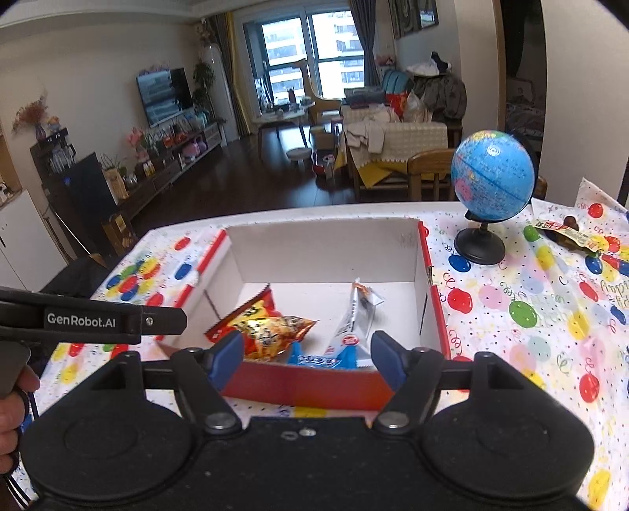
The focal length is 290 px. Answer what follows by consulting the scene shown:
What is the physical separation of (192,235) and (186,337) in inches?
14.95

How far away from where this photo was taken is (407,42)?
2.496 m

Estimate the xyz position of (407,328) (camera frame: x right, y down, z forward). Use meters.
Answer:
(0.127, 0.078, 0.358)

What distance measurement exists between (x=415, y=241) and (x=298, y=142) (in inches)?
140.45

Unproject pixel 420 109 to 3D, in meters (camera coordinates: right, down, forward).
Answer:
(0.766, -1.097, 1.708)

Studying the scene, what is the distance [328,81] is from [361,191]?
314.5cm

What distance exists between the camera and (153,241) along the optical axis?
65.5cm

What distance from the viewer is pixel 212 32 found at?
10.932ft

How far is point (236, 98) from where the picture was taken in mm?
4114

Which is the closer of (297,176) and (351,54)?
(297,176)

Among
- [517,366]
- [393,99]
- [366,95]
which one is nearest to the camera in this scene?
[517,366]

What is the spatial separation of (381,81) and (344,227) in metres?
4.408

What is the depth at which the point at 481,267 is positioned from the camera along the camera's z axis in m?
0.415

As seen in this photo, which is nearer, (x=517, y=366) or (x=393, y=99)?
(x=517, y=366)

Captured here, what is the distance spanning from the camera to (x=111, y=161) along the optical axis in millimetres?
2372

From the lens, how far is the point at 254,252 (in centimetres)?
43.2

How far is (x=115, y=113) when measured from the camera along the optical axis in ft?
7.596

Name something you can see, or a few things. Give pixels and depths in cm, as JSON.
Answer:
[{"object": "white-lined red cardboard box", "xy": [322, 244], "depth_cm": 40.6}]
